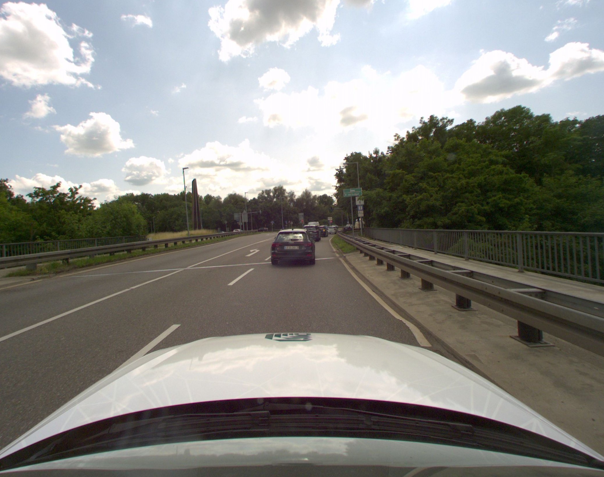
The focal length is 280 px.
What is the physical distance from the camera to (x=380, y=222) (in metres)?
26.4

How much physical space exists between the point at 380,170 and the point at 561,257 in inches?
993

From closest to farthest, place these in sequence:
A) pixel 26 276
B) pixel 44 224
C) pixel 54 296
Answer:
pixel 54 296
pixel 26 276
pixel 44 224

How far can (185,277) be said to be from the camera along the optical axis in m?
8.62

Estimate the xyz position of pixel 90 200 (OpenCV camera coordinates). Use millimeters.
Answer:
(-15729, -2817, 19673)

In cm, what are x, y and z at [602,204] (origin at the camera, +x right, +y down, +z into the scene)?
(2281, -260, 2293)

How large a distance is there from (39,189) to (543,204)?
40.9 m

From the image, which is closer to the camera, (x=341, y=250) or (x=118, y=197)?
(x=341, y=250)

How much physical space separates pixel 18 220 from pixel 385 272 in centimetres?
2233

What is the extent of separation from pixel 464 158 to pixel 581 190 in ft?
29.4

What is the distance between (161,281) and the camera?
803 cm

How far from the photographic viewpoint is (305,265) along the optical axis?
1101cm

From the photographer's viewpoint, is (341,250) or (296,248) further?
(341,250)

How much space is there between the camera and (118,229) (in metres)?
18.2

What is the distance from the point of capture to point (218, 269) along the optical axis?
1033 centimetres

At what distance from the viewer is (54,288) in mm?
7106

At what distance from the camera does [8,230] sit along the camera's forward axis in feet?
56.0

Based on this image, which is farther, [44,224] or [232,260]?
[44,224]

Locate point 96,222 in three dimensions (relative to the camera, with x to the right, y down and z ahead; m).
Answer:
(-13.88, -1.07, 17.97)

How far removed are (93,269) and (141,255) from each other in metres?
3.87

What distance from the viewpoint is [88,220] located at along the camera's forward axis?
19.6 meters

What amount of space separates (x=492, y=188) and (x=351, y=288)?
22352 mm

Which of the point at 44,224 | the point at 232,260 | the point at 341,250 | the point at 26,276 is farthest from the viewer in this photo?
the point at 44,224
